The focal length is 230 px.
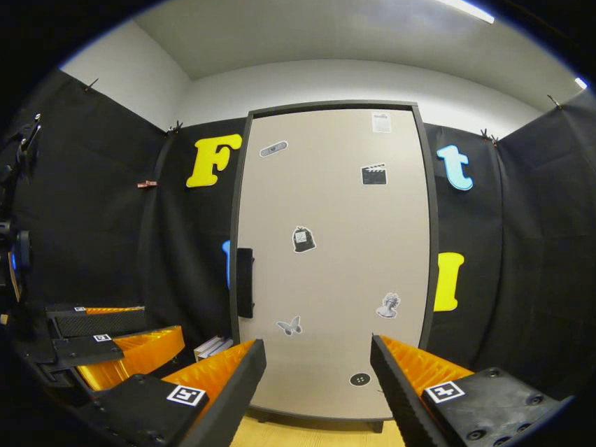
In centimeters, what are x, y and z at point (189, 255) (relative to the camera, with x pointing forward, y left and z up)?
(91.7, 49.1, -15.5)

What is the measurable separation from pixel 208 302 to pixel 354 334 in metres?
0.755

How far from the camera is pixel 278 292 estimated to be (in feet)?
1.234

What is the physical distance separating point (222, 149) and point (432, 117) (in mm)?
1071

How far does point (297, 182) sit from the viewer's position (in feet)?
1.307

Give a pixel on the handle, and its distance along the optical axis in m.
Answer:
(245, 282), 0.368 m

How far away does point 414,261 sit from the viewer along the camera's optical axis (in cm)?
31.2

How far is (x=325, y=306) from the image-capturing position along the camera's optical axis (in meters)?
0.347

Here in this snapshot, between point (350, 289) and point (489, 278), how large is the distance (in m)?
0.884

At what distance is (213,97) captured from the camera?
1.138 metres

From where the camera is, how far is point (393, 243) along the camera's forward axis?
0.329m

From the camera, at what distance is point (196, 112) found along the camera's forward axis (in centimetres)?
112.7

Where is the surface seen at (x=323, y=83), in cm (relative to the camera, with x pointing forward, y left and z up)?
(103.8, -12.5, 90.5)

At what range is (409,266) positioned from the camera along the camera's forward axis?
12.36 inches

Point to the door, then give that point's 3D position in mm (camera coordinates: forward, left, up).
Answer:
(332, 262), at (356, -56, -72)

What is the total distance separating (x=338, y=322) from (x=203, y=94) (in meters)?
1.601

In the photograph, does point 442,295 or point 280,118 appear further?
point 442,295

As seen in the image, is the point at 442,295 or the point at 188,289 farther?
the point at 188,289

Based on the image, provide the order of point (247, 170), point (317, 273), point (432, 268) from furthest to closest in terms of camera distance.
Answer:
point (247, 170) → point (317, 273) → point (432, 268)
